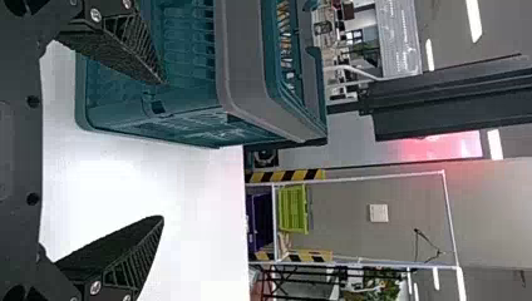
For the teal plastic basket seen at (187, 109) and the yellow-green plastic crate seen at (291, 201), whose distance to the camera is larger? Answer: The yellow-green plastic crate.
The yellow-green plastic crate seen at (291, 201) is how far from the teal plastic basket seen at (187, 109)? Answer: 1700 millimeters.
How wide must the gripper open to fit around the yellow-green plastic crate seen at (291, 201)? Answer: 196 millimeters.
